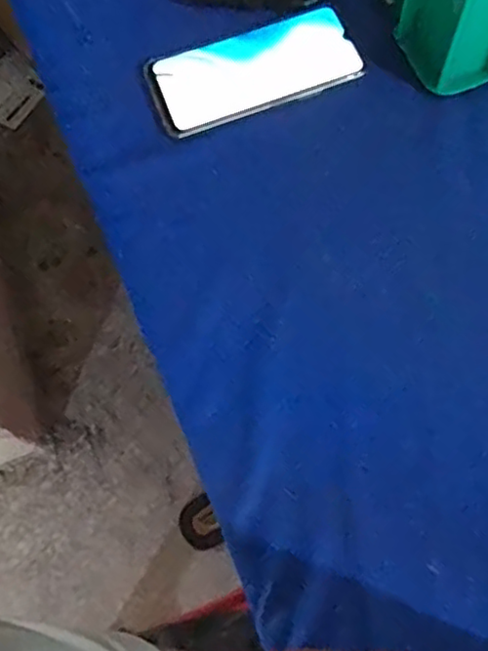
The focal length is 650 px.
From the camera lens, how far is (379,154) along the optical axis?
46.8cm

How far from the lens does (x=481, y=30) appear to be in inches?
17.16

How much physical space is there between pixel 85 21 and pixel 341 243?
0.278 m

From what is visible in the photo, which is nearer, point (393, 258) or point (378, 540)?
point (378, 540)

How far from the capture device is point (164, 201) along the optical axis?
469mm

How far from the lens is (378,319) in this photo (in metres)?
0.436

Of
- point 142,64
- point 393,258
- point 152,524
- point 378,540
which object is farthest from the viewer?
point 152,524

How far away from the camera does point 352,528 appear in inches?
15.60

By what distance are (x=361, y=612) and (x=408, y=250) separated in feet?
0.766

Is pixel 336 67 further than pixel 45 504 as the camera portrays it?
No

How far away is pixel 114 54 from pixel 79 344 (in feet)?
2.510

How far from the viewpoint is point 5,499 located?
1118mm

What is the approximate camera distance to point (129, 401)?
1151 mm

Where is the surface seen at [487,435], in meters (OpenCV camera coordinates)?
(0.153, 0.069, 0.406)

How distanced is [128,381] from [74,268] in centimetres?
25.1

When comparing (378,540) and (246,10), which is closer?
(378,540)

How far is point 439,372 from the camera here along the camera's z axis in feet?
1.392

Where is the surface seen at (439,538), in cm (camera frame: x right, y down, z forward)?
(11.6, 12.6, 38.9)

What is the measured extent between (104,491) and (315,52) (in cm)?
83.9

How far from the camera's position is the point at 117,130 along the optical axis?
0.482 metres

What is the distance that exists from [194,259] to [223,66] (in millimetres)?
161

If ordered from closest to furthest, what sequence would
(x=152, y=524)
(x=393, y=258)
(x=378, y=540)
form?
(x=378, y=540), (x=393, y=258), (x=152, y=524)

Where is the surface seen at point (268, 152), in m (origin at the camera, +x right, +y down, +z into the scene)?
(0.018, -0.128, 0.473)
